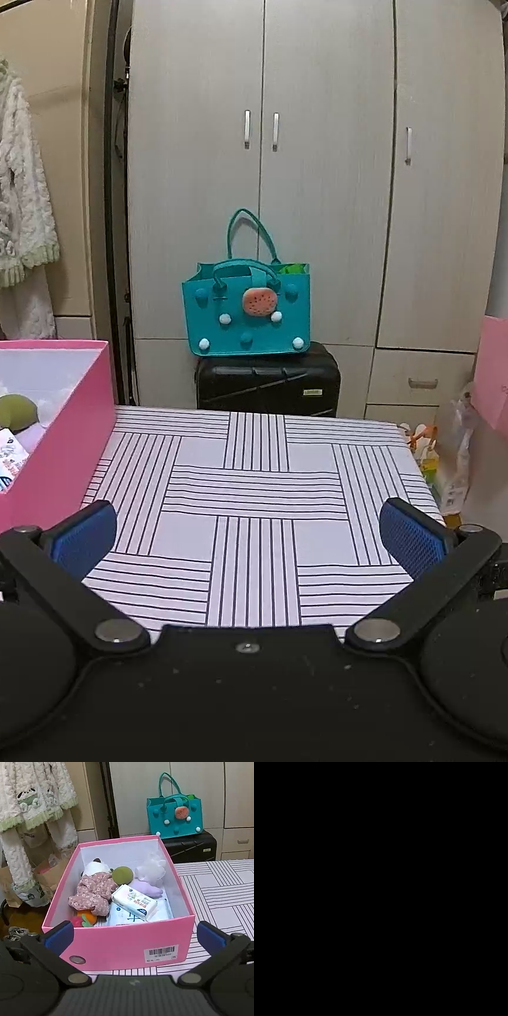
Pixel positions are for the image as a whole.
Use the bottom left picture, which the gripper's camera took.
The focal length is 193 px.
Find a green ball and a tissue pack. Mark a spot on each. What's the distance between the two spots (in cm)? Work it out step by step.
Green ball: at (122, 874), depth ≈ 41.7 cm
Tissue pack: at (134, 902), depth ≈ 36.7 cm
Gap across the image ≈ 5.9 cm
Depth gap = 41.7 − 36.7 = 5.0 cm
Straight-line distance = √(gap across the image² + depth gap²) = √(5.9² + 5.0²) = 7.7 cm
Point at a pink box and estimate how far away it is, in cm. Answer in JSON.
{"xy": [121, 945], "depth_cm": 25.3}
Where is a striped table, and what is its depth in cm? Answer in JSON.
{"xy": [247, 899], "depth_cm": 39.9}
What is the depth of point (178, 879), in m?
0.308
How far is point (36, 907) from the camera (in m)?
1.476
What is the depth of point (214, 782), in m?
1.014
